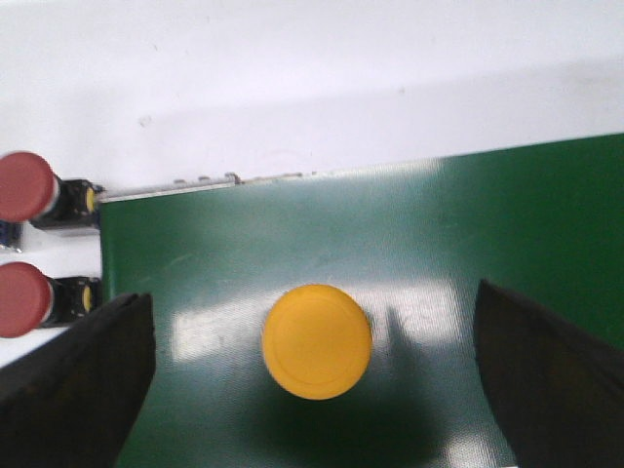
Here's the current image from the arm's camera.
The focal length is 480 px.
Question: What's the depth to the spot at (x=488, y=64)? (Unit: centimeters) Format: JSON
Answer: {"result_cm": 33.0}

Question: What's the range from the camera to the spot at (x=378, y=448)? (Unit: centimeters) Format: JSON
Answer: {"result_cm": 21.9}

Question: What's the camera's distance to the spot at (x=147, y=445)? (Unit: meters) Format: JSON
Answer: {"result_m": 0.225}

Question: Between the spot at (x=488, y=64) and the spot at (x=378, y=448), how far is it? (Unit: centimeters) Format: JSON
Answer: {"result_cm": 25.3}

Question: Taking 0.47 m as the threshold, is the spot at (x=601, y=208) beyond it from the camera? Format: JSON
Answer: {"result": false}

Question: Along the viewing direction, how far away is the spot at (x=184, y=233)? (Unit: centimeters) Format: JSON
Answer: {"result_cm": 24.7}

